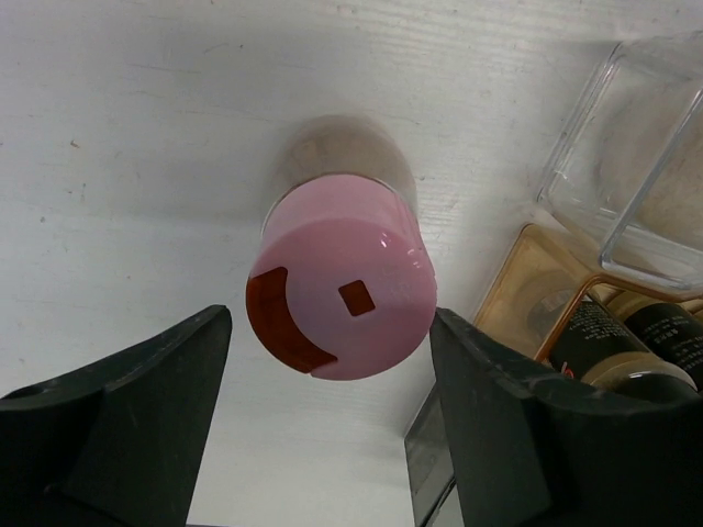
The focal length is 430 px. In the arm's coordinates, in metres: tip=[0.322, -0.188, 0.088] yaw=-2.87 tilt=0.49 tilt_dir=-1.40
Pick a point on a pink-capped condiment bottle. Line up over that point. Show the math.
Pink-capped condiment bottle: pixel (341, 291)
Spot straight below the gripper: (327, 316)
Gap right in the picture ≈ 0.003 m
Gap up in the picture ≈ 0.027 m
Picture right, in the arm's axes = (cos(yaw), sin(yaw)) = (cos(-2.87), sin(-2.87)) = (-0.963, -0.268)
Picture up, in the arm's axes = (-sin(yaw), cos(yaw)) = (0.268, -0.963)
Move = gap right · picture right + gap up · picture up = 0.003 · (-0.963, -0.268) + 0.027 · (0.268, -0.963) = (0.004, -0.027) m
Target = tip + move = (0.322, -0.188) + (0.004, -0.027) = (0.326, -0.215) m
Length of the move = √(0.004² + (-0.027)²) = 0.027 m
Already lined up (within 0.02 m)? 0.027 ≥ 0.02, so no
